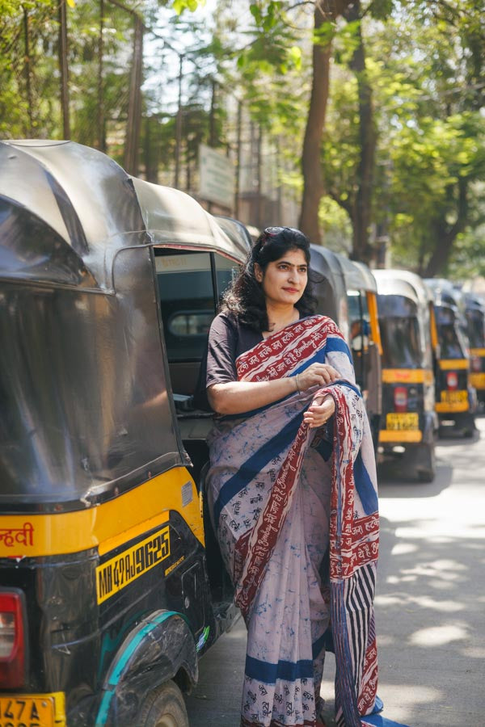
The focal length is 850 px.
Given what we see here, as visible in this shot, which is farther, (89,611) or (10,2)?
(10,2)

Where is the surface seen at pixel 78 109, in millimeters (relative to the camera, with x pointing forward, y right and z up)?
(8555, -1649, 2549)

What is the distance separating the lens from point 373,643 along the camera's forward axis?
3.37 metres

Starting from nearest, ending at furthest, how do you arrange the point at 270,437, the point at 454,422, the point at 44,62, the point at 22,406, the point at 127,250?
the point at 22,406
the point at 127,250
the point at 270,437
the point at 44,62
the point at 454,422

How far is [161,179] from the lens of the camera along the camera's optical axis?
1149 cm

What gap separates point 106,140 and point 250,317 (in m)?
6.04

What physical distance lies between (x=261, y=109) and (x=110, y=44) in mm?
4536

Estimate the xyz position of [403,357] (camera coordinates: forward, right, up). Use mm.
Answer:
(9617, 1818, 68)

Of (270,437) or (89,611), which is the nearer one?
(89,611)

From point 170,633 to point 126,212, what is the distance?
54.1 inches

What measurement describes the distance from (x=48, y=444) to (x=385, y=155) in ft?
54.5

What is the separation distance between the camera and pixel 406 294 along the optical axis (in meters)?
9.79

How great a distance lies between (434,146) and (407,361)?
847 centimetres

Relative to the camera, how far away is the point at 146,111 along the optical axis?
412 inches

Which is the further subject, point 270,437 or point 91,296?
point 270,437

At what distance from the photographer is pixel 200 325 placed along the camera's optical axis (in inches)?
205

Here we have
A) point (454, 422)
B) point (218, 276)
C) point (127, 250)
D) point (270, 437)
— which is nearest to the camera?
point (127, 250)

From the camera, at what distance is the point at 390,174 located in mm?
17891

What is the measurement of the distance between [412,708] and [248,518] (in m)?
1.29

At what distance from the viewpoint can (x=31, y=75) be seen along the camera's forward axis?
290 inches

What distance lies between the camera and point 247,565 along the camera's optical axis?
327cm

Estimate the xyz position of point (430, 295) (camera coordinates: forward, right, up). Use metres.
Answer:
(12.45, 2.74, 1.00)

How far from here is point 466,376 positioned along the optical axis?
13031 millimetres
